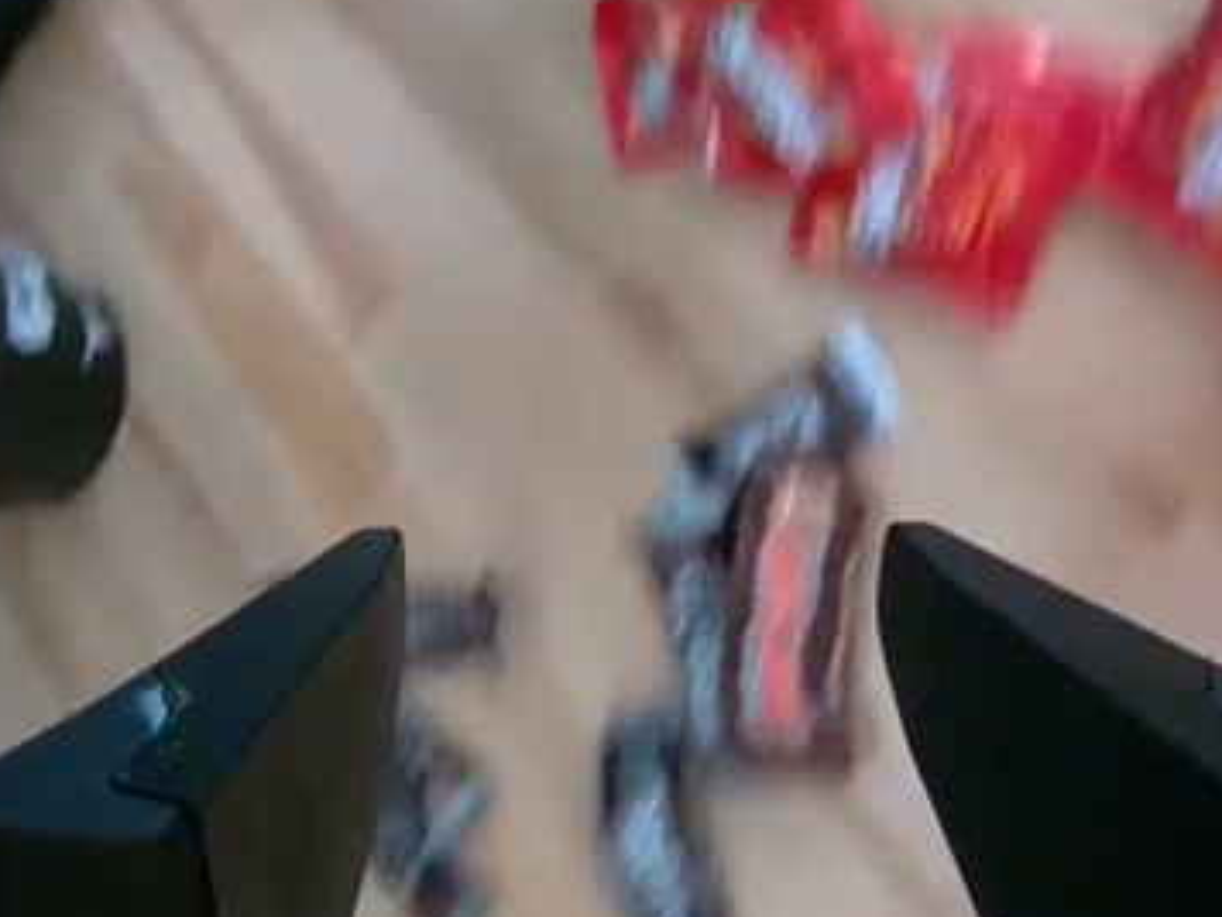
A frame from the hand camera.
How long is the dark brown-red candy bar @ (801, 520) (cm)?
Estimated 8.8cm.
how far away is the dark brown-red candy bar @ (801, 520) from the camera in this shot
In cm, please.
I'd say 31.4cm.
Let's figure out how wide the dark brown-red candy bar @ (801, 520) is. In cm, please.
My estimate is 3.6cm.
